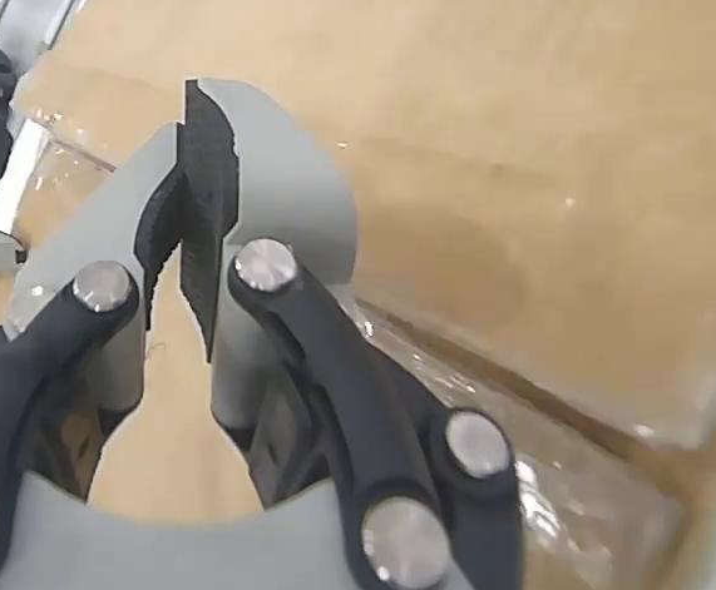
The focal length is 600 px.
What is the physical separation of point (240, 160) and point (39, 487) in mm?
54

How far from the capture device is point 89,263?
86 millimetres

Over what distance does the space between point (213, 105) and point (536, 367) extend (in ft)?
0.277

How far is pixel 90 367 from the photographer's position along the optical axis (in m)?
0.078

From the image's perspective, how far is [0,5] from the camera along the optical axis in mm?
2182

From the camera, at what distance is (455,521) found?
7.4 centimetres

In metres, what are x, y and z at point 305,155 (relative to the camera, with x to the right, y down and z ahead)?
(-0.009, -0.022, 0.100)

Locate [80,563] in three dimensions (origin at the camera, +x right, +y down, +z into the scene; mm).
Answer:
(-26, 26, 60)

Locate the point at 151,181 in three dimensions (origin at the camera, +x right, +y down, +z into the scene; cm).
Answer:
(-3.7, -1.9, 10.3)

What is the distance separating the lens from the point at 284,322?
0.267 feet

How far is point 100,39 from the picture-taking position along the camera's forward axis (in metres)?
0.264

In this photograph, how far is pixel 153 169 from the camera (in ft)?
0.345

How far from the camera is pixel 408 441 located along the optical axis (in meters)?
0.075

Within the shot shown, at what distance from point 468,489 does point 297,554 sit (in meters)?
0.021

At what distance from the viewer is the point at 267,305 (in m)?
0.083
